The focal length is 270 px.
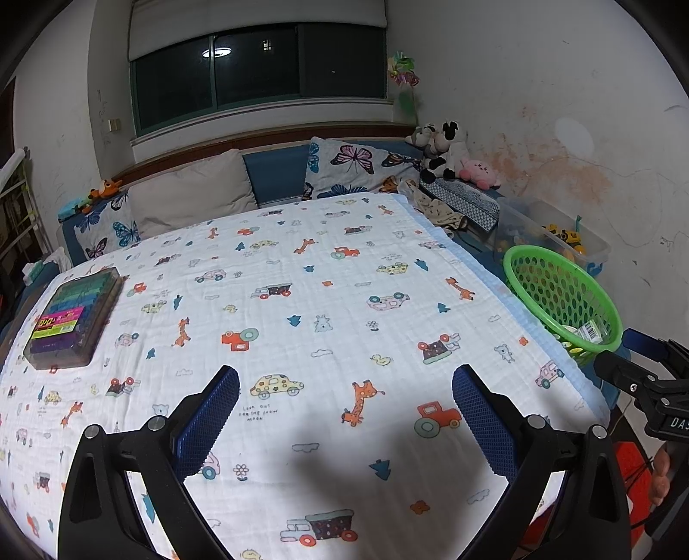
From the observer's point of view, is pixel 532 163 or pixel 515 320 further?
pixel 532 163

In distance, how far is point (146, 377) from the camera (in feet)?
0.772

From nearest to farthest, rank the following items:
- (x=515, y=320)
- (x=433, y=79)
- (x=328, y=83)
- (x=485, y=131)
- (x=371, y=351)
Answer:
(x=371, y=351)
(x=515, y=320)
(x=485, y=131)
(x=433, y=79)
(x=328, y=83)

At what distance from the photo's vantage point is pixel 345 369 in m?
0.253

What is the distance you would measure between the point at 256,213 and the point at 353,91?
1840 millimetres

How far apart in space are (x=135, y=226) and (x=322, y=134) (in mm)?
1160

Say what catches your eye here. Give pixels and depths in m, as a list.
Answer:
- cartoon-print cloth (302, 302): 0.332 m

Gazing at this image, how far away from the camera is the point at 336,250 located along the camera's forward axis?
16.70 inches

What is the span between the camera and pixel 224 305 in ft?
1.077

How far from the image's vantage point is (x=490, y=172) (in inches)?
41.89

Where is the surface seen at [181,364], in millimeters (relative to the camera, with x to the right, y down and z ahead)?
(-185, 81, 253)

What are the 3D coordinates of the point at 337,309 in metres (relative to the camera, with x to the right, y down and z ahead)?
(-0.008, 0.020, 0.319)

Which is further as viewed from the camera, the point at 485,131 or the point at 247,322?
the point at 485,131

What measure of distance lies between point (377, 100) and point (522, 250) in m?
1.946

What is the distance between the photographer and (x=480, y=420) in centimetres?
7.3

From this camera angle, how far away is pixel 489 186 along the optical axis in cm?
109.4

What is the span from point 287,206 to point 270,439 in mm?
518

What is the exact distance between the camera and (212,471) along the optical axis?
166 millimetres
